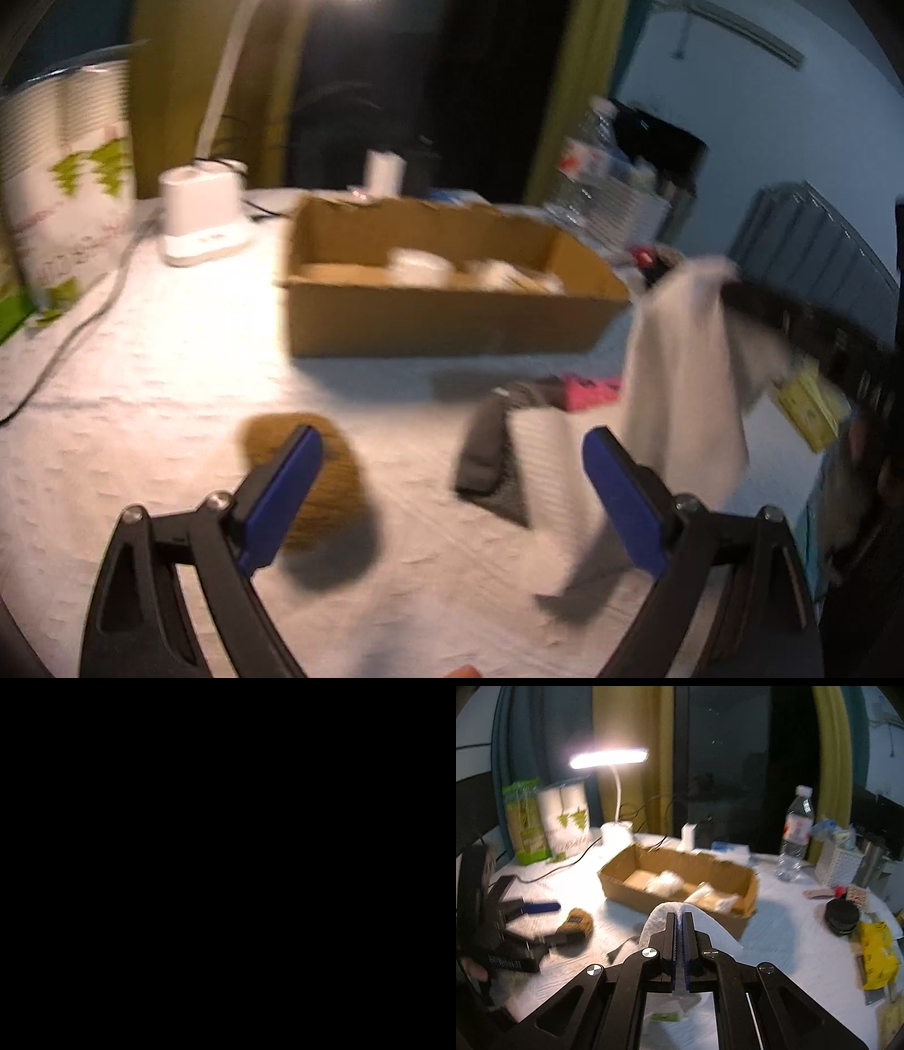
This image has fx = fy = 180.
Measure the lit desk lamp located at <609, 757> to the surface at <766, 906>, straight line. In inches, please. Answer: 16.2 inches
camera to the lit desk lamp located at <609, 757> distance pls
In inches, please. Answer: 10.8 inches
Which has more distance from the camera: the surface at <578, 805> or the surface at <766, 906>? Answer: The surface at <578, 805>
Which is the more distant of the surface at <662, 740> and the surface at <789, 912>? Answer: The surface at <662, 740>
